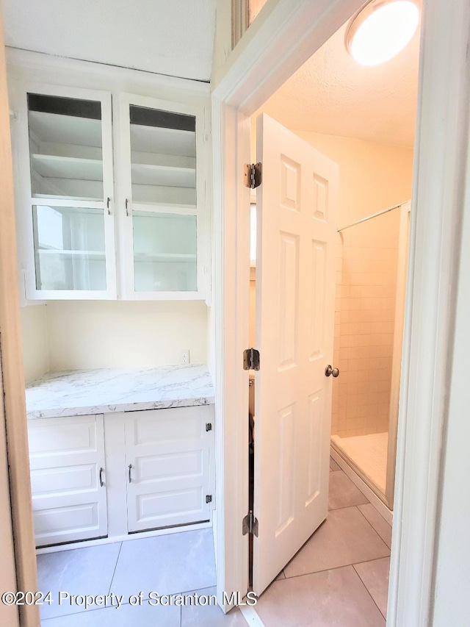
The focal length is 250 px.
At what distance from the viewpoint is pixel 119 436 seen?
133cm

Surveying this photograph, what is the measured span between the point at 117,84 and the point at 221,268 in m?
1.29

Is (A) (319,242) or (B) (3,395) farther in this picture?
(A) (319,242)

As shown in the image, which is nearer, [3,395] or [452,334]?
[452,334]

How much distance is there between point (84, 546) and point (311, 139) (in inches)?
117

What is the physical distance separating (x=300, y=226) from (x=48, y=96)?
4.94 feet

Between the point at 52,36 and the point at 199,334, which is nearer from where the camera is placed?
the point at 52,36

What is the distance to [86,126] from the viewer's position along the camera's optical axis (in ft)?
4.64

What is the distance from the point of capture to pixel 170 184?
1565 mm

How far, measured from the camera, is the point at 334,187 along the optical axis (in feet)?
4.30

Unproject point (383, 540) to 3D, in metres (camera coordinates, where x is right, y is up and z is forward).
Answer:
(0.81, -1.23, 1.36)

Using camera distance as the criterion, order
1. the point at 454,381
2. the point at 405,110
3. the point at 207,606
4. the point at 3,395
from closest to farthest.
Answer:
1. the point at 454,381
2. the point at 3,395
3. the point at 207,606
4. the point at 405,110

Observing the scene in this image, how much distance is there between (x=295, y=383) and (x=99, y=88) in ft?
6.09

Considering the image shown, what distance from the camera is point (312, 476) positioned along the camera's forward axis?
52.3 inches

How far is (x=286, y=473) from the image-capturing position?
1.16m

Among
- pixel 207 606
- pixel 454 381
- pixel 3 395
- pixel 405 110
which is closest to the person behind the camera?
pixel 454 381

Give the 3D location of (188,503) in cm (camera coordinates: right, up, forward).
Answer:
(-27, -110, 145)

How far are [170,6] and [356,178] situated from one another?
159 cm

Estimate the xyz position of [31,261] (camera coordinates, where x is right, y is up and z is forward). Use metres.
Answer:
(-1.11, 0.28, 1.37)

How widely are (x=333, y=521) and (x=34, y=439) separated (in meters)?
1.70

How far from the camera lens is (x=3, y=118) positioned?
41 cm

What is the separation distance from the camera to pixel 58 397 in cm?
134

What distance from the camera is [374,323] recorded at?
2.21m
